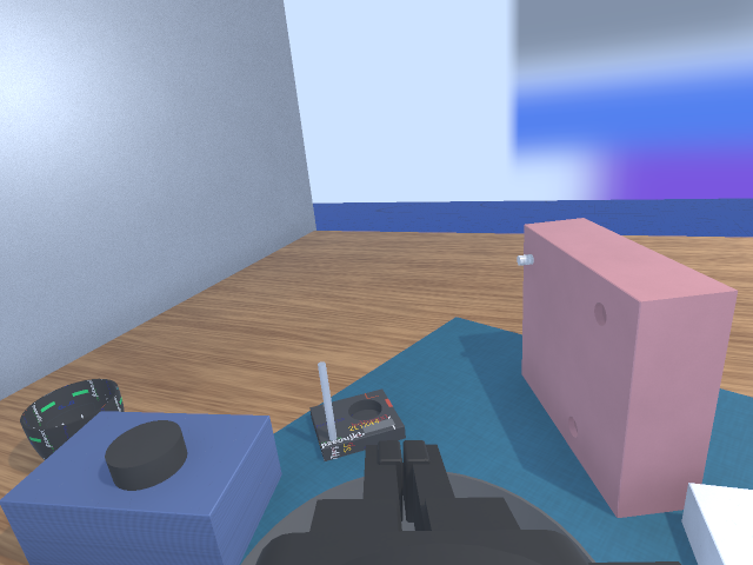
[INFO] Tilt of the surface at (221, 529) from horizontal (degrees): 90
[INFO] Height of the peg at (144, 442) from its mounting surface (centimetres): 1.5
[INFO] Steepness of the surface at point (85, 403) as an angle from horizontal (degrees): 83
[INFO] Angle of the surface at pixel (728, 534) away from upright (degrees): 90
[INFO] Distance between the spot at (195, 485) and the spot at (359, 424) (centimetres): 12.7
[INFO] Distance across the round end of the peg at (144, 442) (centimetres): 4.0
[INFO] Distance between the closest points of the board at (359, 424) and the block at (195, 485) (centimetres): 3.0
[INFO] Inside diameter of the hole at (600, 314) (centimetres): 1.3
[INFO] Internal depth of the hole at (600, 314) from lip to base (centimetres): 0.4
